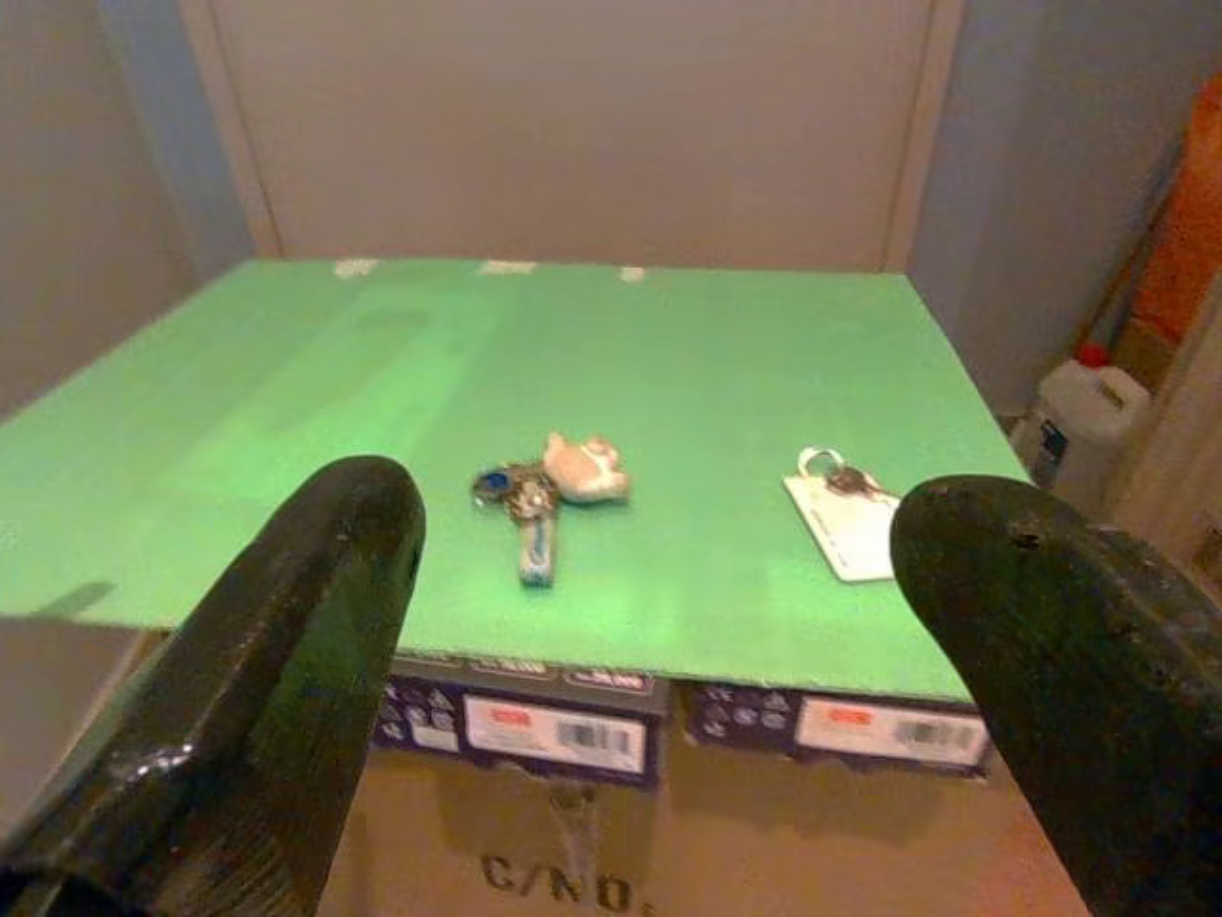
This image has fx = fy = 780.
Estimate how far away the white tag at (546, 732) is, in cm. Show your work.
Real size ≈ 7.3 cm
Opposite edges: (467, 720), (644, 748)
Size in pixels = √((644 - 467)² + (748 - 720)²) = 179 px
Depth = focal length × real size / size in pixels = 780 × 7.3 / 179 = 31.8 cm
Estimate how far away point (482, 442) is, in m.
0.47
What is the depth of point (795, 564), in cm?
37.0
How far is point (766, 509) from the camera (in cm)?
40.5
